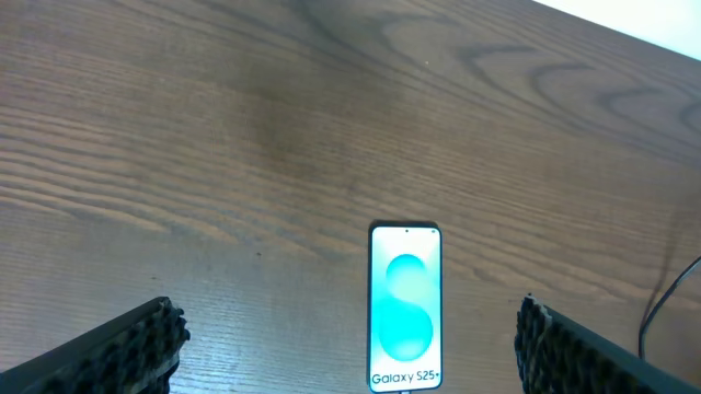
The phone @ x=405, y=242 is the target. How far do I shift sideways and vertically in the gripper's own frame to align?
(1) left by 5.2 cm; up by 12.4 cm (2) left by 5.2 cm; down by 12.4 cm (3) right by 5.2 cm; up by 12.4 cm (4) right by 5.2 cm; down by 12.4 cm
(4)

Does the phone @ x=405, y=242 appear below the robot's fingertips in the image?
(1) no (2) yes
(1)

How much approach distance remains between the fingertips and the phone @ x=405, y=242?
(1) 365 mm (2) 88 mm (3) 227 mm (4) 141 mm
(3)

